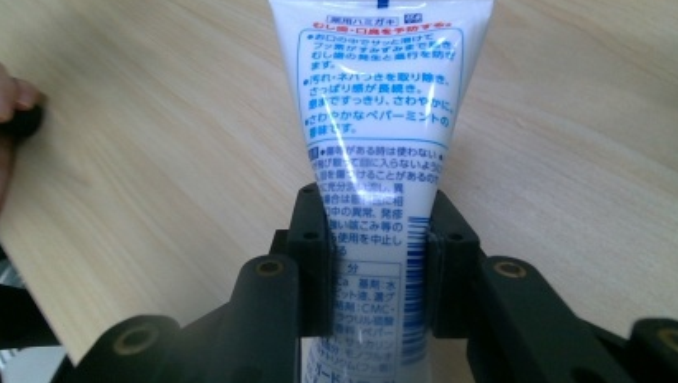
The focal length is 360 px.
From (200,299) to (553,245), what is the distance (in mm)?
155

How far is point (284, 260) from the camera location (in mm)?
68

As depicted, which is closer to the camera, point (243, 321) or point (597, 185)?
point (243, 321)

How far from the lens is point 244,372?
4.5cm

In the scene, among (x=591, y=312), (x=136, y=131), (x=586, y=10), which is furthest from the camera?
(x=136, y=131)

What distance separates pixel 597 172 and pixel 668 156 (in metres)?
0.022

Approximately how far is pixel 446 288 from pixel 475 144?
9.1 centimetres

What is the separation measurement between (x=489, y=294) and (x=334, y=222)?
31 mm

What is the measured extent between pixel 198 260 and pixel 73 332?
89mm

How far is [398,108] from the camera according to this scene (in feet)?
0.231

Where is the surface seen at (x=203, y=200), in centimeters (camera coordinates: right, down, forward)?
(-7.0, 0.5, 18.5)

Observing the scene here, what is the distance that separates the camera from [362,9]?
79mm

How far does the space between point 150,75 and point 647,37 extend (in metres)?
0.246

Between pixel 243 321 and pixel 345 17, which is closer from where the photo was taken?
pixel 243 321

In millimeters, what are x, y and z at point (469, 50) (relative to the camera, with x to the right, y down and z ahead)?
(28, -30, 75)

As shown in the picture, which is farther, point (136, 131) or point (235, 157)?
point (136, 131)

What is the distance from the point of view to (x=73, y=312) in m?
0.197

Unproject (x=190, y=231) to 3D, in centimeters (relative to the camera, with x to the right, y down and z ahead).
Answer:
(-7.6, 2.1, 18.3)

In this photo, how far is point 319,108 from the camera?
7.3 cm

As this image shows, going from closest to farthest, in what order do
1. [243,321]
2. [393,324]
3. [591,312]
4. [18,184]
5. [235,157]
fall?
[243,321]
[393,324]
[591,312]
[235,157]
[18,184]

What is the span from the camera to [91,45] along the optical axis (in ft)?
0.803

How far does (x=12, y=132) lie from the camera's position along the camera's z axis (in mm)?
241

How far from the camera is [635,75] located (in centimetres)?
13.3
